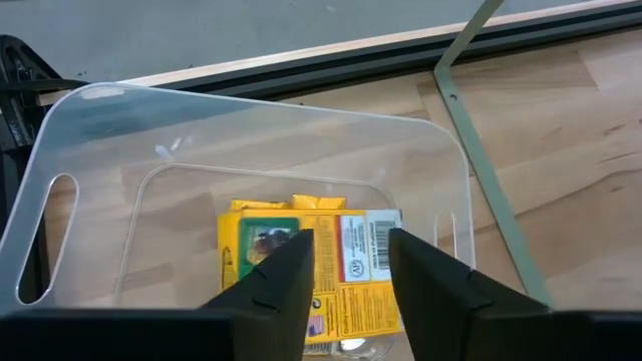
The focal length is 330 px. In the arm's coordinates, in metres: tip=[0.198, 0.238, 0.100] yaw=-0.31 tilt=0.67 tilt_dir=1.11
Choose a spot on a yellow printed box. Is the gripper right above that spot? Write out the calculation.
Yellow printed box: pixel (353, 307)
Going straight down, the gripper lands at: (325, 259)
Gap right in the image ≈ 0.016 m
Gap up in the image ≈ -0.025 m
Image right, in the arm's axes = (cos(yaw), sin(yaw)) = (cos(-0.31), sin(-0.31)) = (0.952, -0.305)
Image up, in the arm's axes = (-sin(yaw), cos(yaw)) = (0.305, 0.952)
Move = gap right × image right + gap up × image up = 0.016 × (0.952, -0.305) + (-0.025) × (0.305, 0.952) = (0.008, -0.029) m
Goal = tip + move = (0.198, 0.238) + (0.008, -0.029) = (0.206, 0.209) m
Distance to move = √(0.008² + (-0.029)²) = 0.030 m
Lined up (within 0.02 m)? 0.030 ≥ 0.02, so no
